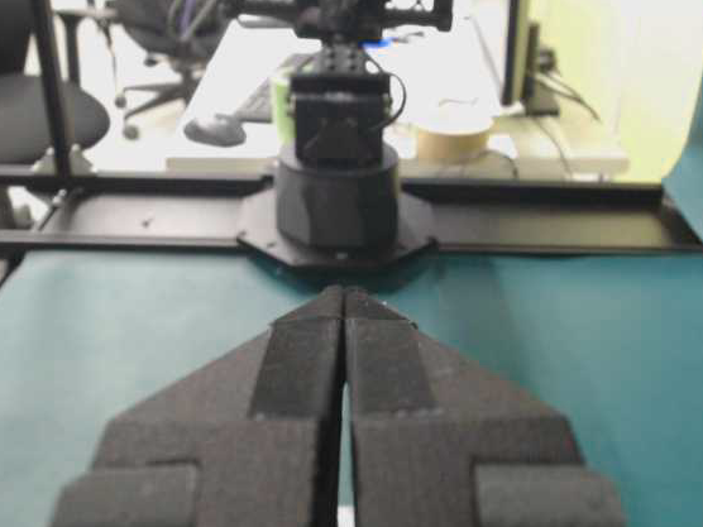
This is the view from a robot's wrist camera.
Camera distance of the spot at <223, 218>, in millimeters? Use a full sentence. Looking through the camera, the spot at <223, 218> is about 730 mm away.
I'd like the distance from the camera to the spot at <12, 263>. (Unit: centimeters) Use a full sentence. Measured from the camera, the spot at <12, 263> is 66.3 cm away.
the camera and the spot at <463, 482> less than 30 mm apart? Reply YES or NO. NO
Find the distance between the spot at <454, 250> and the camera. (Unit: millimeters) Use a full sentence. The distance from the camera to the spot at <454, 250> is 662 mm.
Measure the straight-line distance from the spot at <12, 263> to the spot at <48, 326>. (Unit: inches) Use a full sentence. The spot at <48, 326> lies at a distance from the spot at <12, 263> of about 5.1 in.
